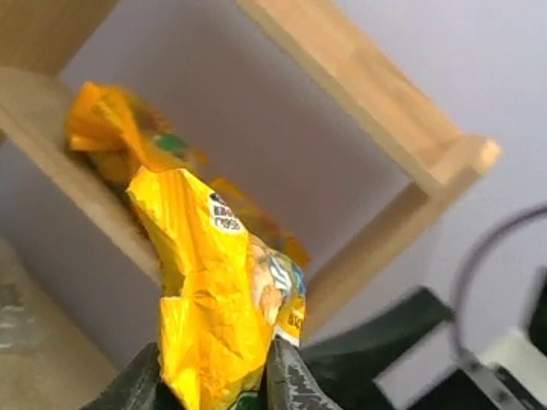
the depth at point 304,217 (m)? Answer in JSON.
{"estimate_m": 0.805}
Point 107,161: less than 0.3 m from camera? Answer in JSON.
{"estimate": false}
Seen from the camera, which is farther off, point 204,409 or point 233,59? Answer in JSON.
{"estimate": "point 233,59"}
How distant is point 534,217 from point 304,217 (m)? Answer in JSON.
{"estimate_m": 0.263}
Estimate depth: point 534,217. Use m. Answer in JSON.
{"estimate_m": 0.739}
